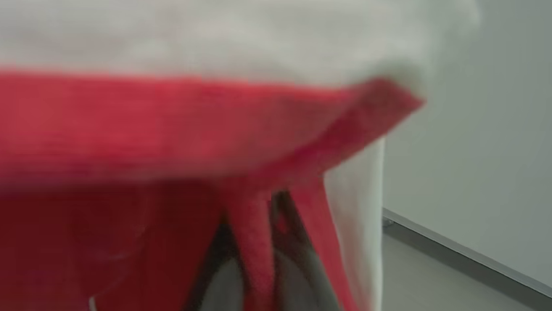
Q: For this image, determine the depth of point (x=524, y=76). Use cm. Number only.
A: 48.0
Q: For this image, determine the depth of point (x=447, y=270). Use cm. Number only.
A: 69.5
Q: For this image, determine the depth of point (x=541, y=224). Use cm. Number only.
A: 54.5
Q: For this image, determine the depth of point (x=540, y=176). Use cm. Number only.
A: 51.9
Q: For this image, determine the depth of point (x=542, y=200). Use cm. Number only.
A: 53.0
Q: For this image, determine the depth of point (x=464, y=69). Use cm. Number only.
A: 51.6
